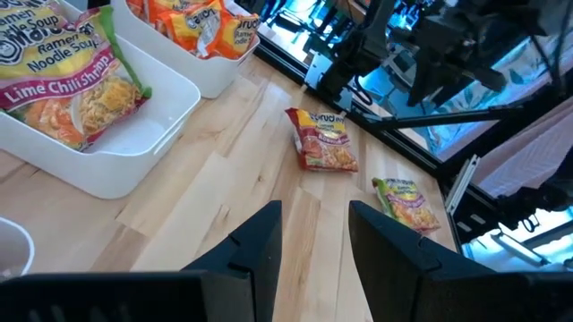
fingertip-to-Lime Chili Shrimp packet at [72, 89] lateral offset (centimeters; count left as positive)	+20.8
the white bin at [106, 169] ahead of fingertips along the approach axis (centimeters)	12.9
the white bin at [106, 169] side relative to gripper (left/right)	left
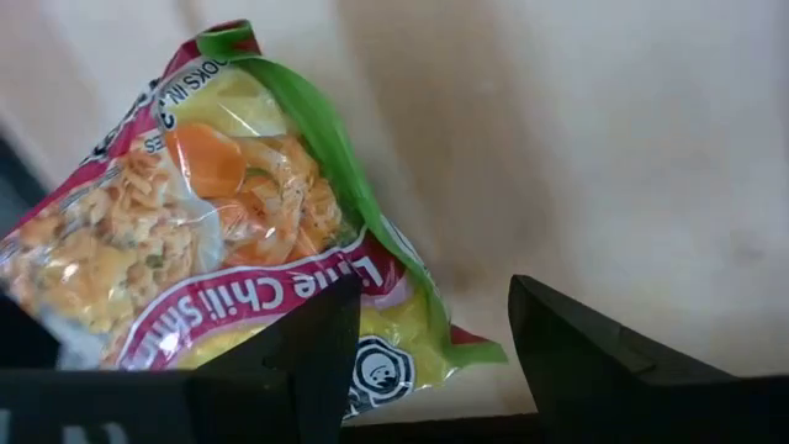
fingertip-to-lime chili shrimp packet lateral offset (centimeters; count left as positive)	+5.6
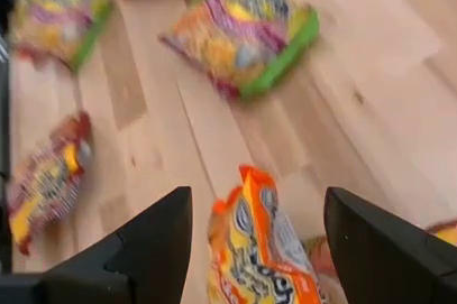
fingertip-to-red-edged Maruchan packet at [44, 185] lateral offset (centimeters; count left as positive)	+20.9
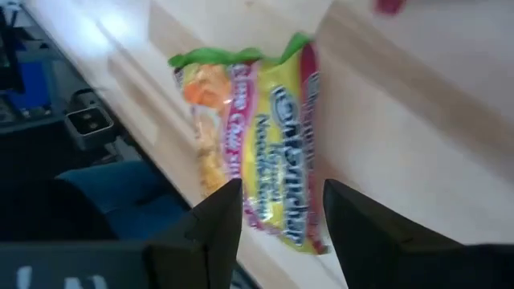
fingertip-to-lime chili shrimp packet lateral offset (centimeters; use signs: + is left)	+1.5
